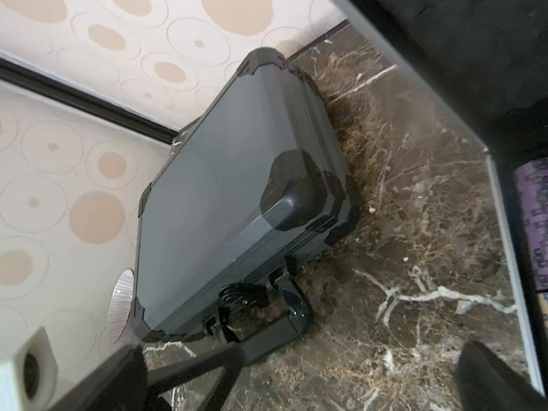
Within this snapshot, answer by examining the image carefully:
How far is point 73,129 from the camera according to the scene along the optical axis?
736 mm

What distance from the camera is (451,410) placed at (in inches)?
9.17

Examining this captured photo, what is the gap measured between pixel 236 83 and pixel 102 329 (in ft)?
1.936

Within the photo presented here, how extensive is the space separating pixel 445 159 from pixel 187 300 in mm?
290

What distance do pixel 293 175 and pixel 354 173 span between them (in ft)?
0.344

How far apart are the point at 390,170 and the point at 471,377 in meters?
0.245

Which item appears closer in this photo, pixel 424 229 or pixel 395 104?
pixel 424 229

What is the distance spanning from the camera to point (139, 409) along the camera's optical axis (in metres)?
0.101

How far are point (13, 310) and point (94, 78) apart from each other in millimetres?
429

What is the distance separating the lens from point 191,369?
230mm

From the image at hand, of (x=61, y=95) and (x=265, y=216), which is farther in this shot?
(x=61, y=95)

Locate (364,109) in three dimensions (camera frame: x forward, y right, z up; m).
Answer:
(0.355, 0.103, 0.102)

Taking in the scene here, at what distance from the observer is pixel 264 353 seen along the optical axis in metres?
0.369

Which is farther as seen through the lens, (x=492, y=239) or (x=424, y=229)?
(x=424, y=229)

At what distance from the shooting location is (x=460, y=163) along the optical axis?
0.856 feet

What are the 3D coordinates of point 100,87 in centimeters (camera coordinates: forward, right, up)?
(71.0, -36.5, 23.7)

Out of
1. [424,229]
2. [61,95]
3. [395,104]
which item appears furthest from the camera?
[61,95]

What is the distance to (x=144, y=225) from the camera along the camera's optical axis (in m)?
0.496

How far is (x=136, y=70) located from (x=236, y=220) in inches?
18.62

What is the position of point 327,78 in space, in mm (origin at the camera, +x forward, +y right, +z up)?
(418, 72, 158)

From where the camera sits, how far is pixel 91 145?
0.756 meters

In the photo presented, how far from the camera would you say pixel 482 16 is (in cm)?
13.2

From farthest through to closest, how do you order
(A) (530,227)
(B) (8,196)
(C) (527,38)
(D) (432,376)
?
(B) (8,196) → (D) (432,376) → (A) (530,227) → (C) (527,38)
